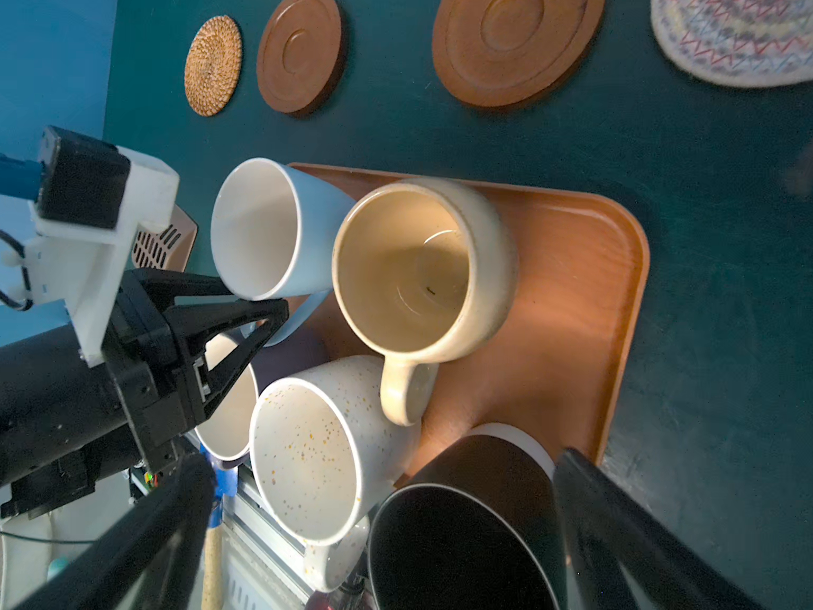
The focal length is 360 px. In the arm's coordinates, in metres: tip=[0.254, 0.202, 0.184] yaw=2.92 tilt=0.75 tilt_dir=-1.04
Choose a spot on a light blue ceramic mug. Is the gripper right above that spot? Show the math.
Light blue ceramic mug: at (271, 227)
Where the gripper would land: (507, 361)
Gap right in the image ≈ -0.148 m
Gap up in the image ≈ 0.087 m
Image right, in the arm's axes = (cos(yaw), sin(yaw)) = (cos(2.92), sin(2.92)) = (-0.976, 0.220)
Image up, in the arm's axes = (-sin(yaw), cos(yaw)) = (-0.220, -0.976)
Move = gap right × image right + gap up × image up = -0.148 × (-0.976, 0.220) + 0.087 × (-0.220, -0.976) = (0.125, -0.117) m
New position = tip + move = (0.254, 0.202) + (0.125, -0.117) = (0.379, 0.085) m
Distance to move = √(0.125² + (-0.117)²) = 0.171 m
Lined up (within 0.02 m)? 0.171 ≥ 0.02, so no
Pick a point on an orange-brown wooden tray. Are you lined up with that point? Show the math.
Orange-brown wooden tray: at (579, 305)
Where the gripper would land: (507, 361)
Gap right in the image ≈ 0.042 m
Gap up in the image ≈ 0.035 m
Image right, in the arm's axes = (cos(yaw), sin(yaw)) = (cos(2.92), sin(2.92)) = (-0.976, 0.220)
Image up, in the arm's axes = (-sin(yaw), cos(yaw)) = (-0.220, -0.976)
Move = gap right × image right + gap up × image up = 0.042 × (-0.976, 0.220) + 0.035 × (-0.220, -0.976) = (-0.049, -0.025) m
New position = tip + move = (0.254, 0.202) + (-0.049, -0.025) = (0.205, 0.177) m
Distance to move = √((-0.049)² + (-0.025)²) = 0.055 m
Lined up (within 0.02 m)? 0.055 ≥ 0.02, so no
